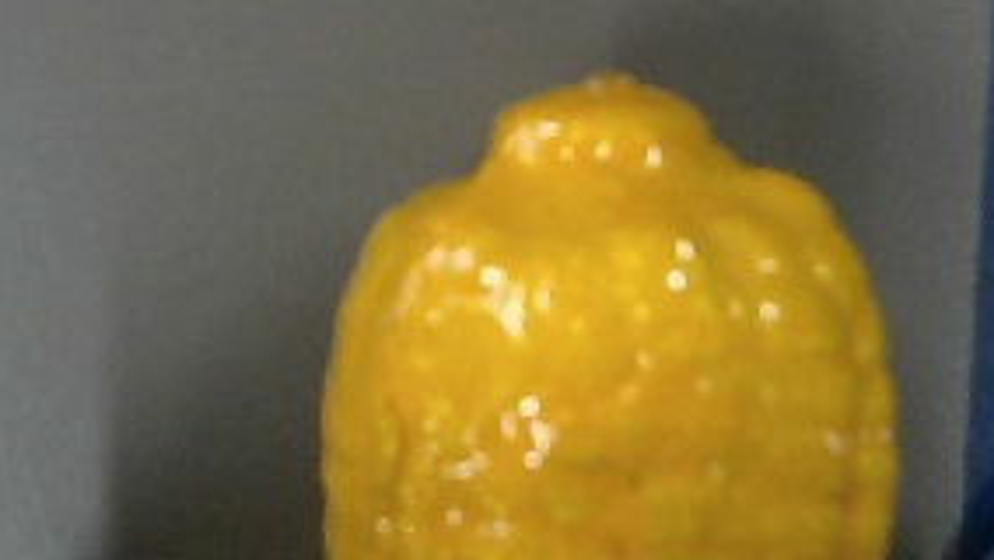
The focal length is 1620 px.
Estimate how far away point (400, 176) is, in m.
0.147
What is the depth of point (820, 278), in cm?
11.8
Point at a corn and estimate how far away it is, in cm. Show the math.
Pixel: (610, 523)
Opposite edges: (327, 526), (890, 526)
Apparent size = 890 − 327 = 563 px
Actual size ≈ 4.3 cm
Depth = focal length × actual size ÷ apparent size = 1620 × 4.3 ÷ 563 = 12.4 cm
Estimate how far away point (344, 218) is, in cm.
14.8
